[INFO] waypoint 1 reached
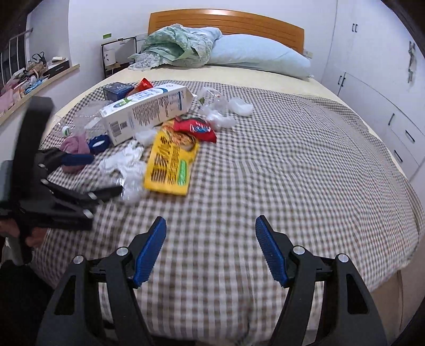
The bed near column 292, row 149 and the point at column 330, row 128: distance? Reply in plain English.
Somewhere around 29.4 cm.

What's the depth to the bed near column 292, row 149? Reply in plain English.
Roughly 34.0 cm from the viewpoint.

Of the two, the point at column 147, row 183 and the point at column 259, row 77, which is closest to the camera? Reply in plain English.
The point at column 147, row 183 is in front.

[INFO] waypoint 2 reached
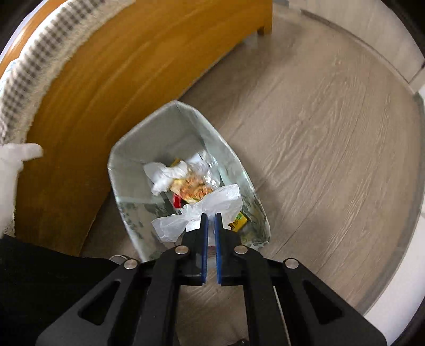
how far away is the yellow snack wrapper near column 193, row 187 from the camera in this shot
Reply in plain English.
Depth: 35.4 cm.

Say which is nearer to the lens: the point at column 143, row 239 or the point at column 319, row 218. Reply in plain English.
That's the point at column 143, row 239.

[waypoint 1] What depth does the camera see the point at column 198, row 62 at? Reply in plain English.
That's 86.3 cm.

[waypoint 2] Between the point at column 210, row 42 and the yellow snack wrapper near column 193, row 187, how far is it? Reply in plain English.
approx 38.6 cm

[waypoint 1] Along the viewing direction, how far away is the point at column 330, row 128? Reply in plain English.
46.0 cm.

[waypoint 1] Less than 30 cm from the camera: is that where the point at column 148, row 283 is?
yes

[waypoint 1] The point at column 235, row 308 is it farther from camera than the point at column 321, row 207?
no

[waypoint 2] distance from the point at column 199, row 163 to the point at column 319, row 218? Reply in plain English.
The distance is about 33.0 cm.

